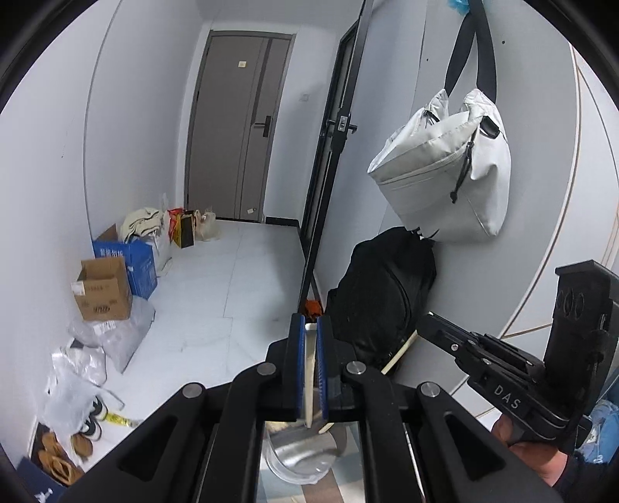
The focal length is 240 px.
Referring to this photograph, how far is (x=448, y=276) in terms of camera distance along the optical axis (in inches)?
17.12

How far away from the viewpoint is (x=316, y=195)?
2.070 meters

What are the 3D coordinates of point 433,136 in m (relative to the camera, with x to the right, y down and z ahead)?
(0.155, -0.160, 0.238)

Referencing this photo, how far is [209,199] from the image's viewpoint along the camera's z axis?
2.261 m

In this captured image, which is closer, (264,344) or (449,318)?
(449,318)

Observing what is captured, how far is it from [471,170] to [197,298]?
1.376 metres

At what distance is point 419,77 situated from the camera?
49.4 centimetres

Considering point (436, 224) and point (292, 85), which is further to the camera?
point (292, 85)

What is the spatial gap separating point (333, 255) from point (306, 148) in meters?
1.383

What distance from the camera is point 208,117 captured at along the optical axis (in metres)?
1.825

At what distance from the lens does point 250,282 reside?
4.961ft

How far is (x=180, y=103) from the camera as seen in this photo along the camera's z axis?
1.577 metres

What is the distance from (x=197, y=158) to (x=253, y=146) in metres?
0.584

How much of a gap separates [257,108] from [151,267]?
169.1cm

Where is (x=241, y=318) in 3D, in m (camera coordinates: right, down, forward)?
(-0.363, 0.288, 1.216)

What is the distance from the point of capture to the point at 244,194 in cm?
229.5

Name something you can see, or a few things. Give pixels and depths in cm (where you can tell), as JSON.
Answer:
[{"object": "grey door", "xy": [242, 128], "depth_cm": 194.1}, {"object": "pale cream chopstick", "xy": [308, 371]}]

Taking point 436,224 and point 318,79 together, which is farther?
point 318,79
